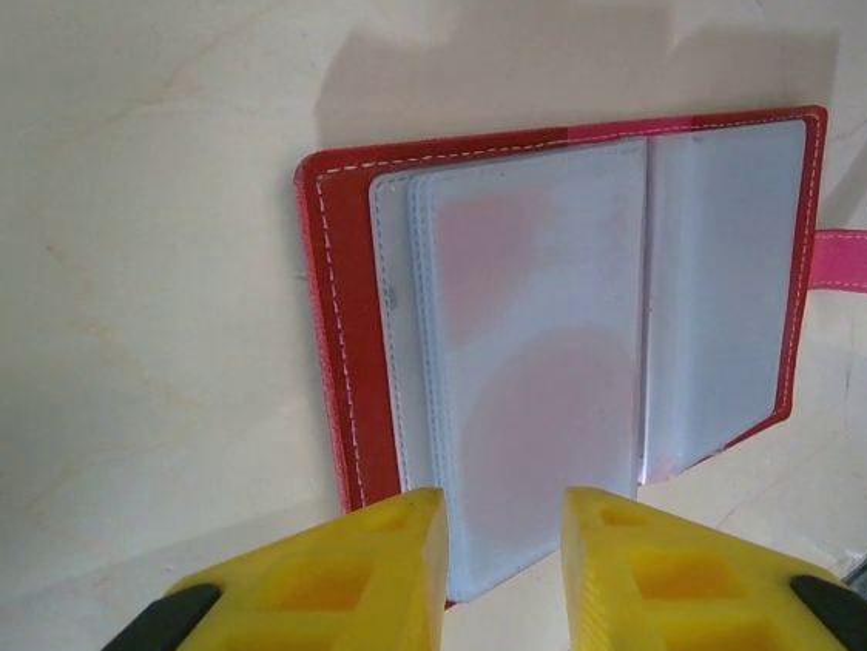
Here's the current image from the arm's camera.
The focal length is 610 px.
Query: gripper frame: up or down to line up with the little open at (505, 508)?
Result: It's down in the gripper's frame.
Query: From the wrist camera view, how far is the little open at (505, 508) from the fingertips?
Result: Looks like 4.5 cm.
